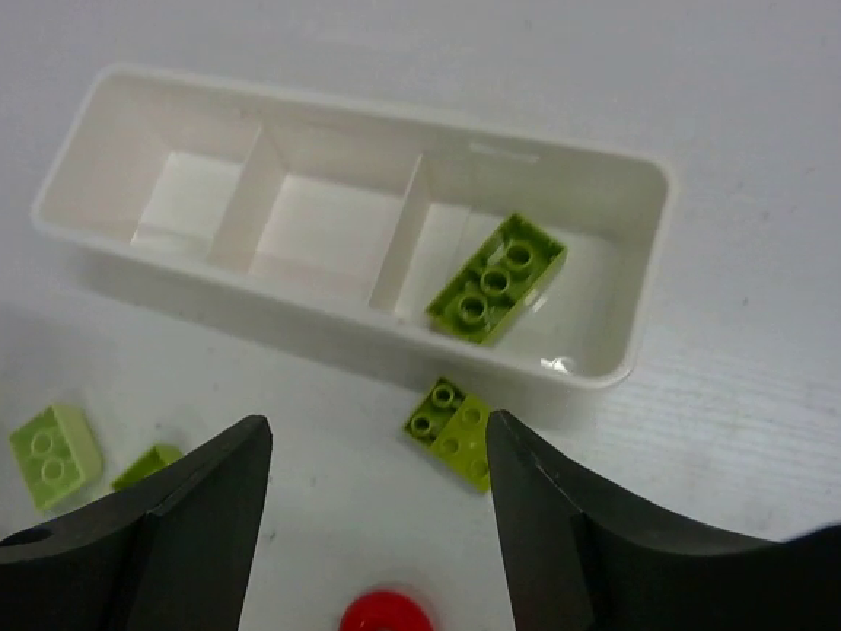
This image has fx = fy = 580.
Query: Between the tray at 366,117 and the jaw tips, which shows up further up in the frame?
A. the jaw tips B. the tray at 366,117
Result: B
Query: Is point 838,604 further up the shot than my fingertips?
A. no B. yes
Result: A
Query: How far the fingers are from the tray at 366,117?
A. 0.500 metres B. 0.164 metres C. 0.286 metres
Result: B
